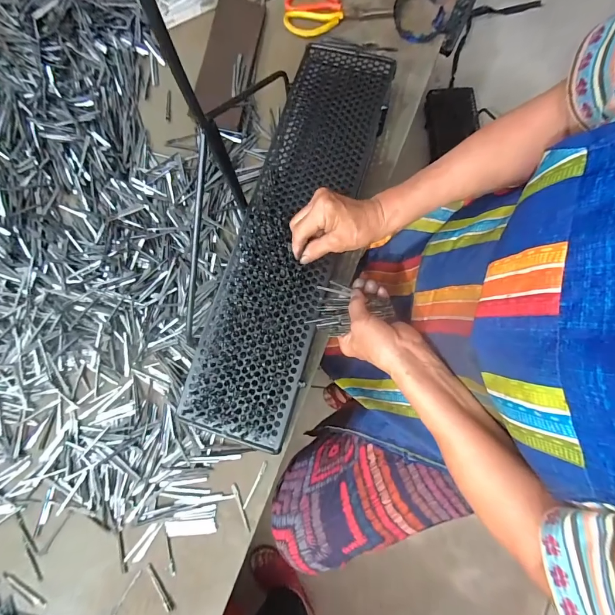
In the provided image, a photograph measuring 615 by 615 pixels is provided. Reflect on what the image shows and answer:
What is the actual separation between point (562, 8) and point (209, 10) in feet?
4.083

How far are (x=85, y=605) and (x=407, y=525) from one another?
45.6cm

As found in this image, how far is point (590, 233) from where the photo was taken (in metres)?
0.209

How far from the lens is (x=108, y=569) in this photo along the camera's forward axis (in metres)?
0.465

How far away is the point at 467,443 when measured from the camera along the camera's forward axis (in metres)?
0.319

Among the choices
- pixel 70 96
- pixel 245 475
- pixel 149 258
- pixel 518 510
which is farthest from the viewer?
pixel 70 96

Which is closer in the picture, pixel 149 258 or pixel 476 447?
pixel 476 447

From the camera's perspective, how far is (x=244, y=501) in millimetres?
473

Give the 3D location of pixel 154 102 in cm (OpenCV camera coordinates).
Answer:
(-27.6, -36.9, 59.6)

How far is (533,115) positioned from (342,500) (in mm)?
484

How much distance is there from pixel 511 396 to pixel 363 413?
9.81 inches

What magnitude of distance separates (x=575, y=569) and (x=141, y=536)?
1.647ft

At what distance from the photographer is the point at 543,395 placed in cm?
22.9

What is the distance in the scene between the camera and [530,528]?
0.912ft

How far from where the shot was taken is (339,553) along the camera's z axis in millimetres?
420

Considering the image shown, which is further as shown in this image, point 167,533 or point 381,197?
point 167,533

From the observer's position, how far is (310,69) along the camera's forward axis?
1.694ft

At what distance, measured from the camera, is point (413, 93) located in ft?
1.820

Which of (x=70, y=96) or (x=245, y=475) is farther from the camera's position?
(x=70, y=96)

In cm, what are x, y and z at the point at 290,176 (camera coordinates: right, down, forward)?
(-2.5, -19.2, 48.6)

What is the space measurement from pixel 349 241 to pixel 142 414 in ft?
1.296

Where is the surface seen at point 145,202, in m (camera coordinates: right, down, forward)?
(-0.269, -0.174, 0.550)

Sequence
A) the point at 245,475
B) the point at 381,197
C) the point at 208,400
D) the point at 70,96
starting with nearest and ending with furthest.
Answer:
the point at 381,197, the point at 208,400, the point at 245,475, the point at 70,96
